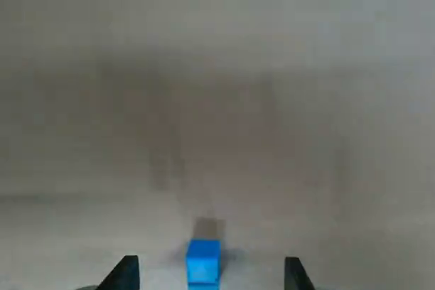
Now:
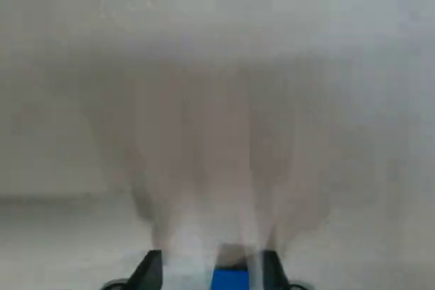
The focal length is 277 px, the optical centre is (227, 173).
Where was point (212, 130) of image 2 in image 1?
[187, 123]
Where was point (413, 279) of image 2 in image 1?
[352, 246]
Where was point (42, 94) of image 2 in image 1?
[43, 91]
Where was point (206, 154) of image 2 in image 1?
[182, 143]
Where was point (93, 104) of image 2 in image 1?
[88, 100]
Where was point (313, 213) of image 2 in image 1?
[270, 192]
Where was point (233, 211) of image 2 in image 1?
[205, 190]
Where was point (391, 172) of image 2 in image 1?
[331, 158]
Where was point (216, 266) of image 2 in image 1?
[192, 237]
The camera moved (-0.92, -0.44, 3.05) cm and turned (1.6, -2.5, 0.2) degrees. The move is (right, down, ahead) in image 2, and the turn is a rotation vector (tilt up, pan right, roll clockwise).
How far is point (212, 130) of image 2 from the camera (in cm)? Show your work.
Same point in image 1: (187, 123)
Lens distortion: small
Without the rotation = (187, 123) rotated by (-1.6, 2.5, -0.2) degrees = (199, 131)
Shift in x = 199 - 212 = -13 px
Pixels from centre = 199 - 227 = -28 px
Depth = (focal length * move right - pixels from centre * move ahead) / shift = (277 * (-0.92) - (-28) * 3.05) / (-13) = (-254.84 - (-85.4)) / (-13) = -169.44 / (-13) = 13.0 cm
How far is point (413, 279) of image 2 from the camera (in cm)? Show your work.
Same point in image 1: (352, 246)
Lens distortion: small
Without the rotation = (352, 246) rotated by (-1.6, 2.5, -0.2) degrees = (368, 256)
Shift in x = 368 - 413 = -45 px
Pixels from centre = 368 - 227 = 141 px
Depth = (focal length * move right - pixels from centre * move ahead) / shift = (277 * (-0.92) - 141 * 3.05) / (-45) = (-254.84 - 430.05) / (-45) = -684.89 / (-45) = 15.2 cm
